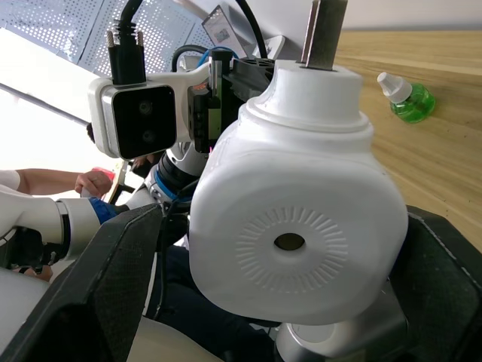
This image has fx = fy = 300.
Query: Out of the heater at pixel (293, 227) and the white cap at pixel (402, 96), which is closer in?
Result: It's the heater.
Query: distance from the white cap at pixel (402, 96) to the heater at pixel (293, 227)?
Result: 36.5 centimeters
